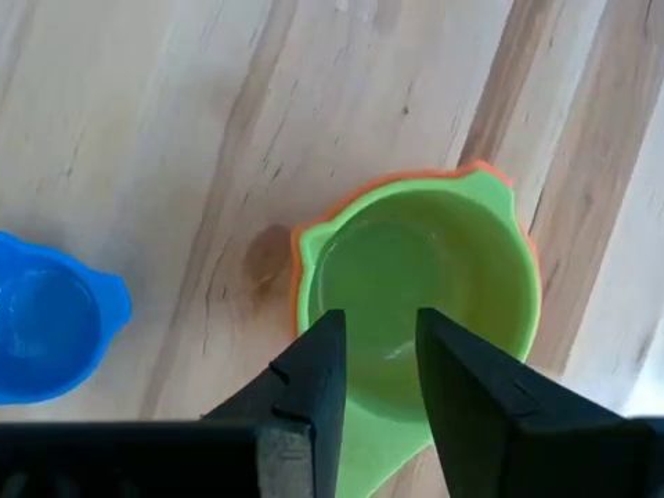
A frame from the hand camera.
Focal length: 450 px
[request] What's the range from the camera to the spot at (288, 107), in millimeters? Roughly is fine. Leave out the unit.
[reply] 185
[request] Camera distance of the blue measuring cup at (10, 325), in millimeters? Roughly is fine. Leave out the unit.
[reply] 164
[request] the spot at (448, 141) further from lens than the spot at (406, 396)
(yes/no)
[reply] Yes.
[request] Is the spot at (51, 334) in front of the spot at (390, 147), as seen from the camera? (yes/no)
[reply] Yes.
[request] At what distance from the camera does the spot at (336, 201) appear, in millimeters? Roughly is fine. Leave out the unit.
[reply] 191
[request] Find the depth of the spot at (180, 121). (in millimeters) Roughly is fine. Leave out the unit.
[reply] 178
